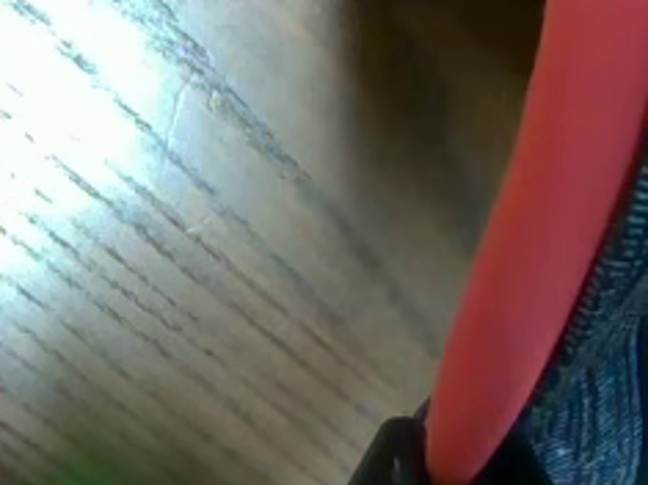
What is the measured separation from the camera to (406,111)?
0.162 m

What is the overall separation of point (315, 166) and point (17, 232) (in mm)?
54

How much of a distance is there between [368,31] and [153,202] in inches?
1.96

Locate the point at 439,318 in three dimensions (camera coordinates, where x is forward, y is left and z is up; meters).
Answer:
(0.180, -0.024, -0.015)

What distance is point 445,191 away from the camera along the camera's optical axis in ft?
0.552

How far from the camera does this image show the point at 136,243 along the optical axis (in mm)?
171

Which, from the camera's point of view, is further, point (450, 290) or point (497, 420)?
point (450, 290)

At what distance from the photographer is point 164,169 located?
0.542 feet

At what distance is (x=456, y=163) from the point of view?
166 millimetres

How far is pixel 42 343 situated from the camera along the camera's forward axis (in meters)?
0.179

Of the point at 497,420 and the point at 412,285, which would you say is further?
the point at 412,285

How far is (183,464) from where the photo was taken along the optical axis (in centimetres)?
19.2

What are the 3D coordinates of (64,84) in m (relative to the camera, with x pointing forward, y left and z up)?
(0.158, 0.043, 0.027)

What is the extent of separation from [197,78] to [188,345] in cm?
5.3

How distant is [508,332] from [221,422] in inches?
4.49

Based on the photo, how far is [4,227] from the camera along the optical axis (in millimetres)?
169

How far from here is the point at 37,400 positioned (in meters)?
0.184

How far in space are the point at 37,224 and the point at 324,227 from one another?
5.1 centimetres

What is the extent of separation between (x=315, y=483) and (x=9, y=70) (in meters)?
0.102

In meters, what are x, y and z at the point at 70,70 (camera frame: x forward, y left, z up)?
(0.158, 0.042, 0.030)
